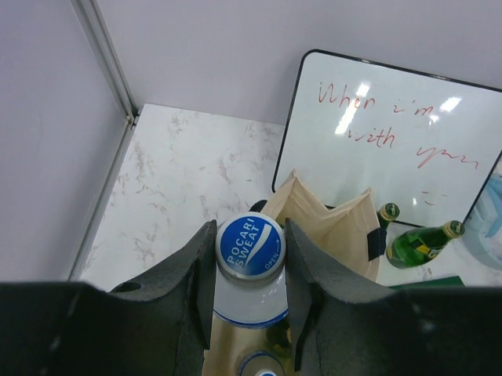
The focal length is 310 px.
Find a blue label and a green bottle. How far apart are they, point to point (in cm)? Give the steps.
Blue label: pixel (249, 246), depth ≈ 12.7 cm
Green bottle: pixel (413, 248), depth ≈ 56.1 cm
Gap across the image ≈ 30.6 cm
Depth gap = 56.1 - 12.7 = 43.4 cm
Total distance = √(gap across the image² + depth gap²) = √(30.6² + 43.4²) = 53.1 cm
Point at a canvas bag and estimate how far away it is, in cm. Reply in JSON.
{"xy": [339, 230], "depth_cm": 51.5}
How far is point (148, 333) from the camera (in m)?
0.055
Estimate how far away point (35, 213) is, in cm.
50.7
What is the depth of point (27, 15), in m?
0.428
